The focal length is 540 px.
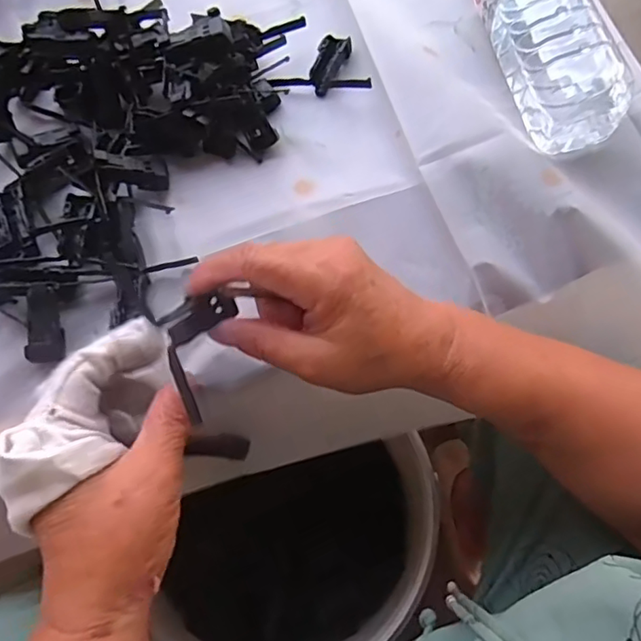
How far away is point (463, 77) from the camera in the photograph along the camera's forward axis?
1.265 ft

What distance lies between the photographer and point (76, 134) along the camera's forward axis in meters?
0.404

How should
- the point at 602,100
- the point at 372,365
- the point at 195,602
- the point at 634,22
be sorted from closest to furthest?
the point at 372,365 → the point at 602,100 → the point at 195,602 → the point at 634,22

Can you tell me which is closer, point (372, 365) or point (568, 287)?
point (372, 365)

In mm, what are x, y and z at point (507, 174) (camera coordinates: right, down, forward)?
(123, -96, 347)

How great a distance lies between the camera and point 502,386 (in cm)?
27.1

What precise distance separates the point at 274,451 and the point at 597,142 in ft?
1.016

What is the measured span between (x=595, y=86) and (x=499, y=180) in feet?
0.308

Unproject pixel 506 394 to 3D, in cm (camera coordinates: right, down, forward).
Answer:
(9.5, 3.8, 27.1)

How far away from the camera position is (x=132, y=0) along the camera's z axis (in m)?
0.459

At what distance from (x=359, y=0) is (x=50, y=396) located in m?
0.354

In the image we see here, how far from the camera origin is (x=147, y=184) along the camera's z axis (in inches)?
15.00

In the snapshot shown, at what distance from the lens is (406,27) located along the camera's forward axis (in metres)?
0.404

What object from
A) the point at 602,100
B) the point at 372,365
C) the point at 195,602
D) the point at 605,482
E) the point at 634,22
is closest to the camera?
the point at 372,365

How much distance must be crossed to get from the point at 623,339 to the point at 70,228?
0.358m

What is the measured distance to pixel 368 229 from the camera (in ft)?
1.202

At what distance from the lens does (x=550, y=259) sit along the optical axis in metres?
0.339

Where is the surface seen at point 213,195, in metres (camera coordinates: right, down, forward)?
(-0.074, -0.089, 0.388)

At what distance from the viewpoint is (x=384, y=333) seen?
0.257 meters

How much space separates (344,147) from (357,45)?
8.6cm

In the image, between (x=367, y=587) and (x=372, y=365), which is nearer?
(x=372, y=365)

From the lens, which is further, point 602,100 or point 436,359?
point 602,100

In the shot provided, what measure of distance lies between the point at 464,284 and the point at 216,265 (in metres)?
0.162
